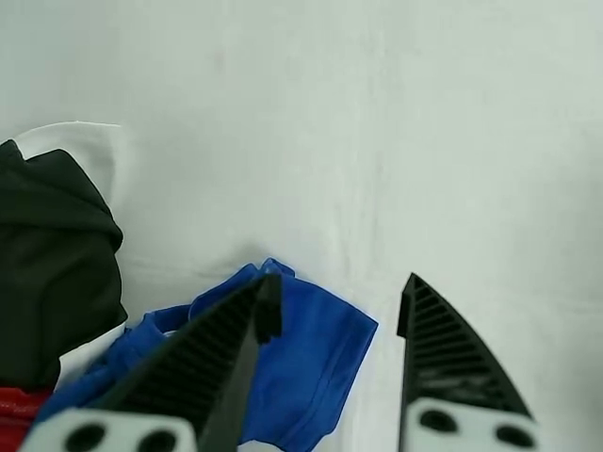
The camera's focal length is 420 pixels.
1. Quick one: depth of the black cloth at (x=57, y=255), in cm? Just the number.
24.5
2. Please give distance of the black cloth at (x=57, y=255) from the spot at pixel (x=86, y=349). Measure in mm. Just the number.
58
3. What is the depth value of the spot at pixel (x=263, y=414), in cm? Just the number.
26.2
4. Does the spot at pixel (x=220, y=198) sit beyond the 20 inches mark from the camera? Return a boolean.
False
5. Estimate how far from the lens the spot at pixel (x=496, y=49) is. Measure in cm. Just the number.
27.1
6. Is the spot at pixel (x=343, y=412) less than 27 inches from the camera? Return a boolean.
True
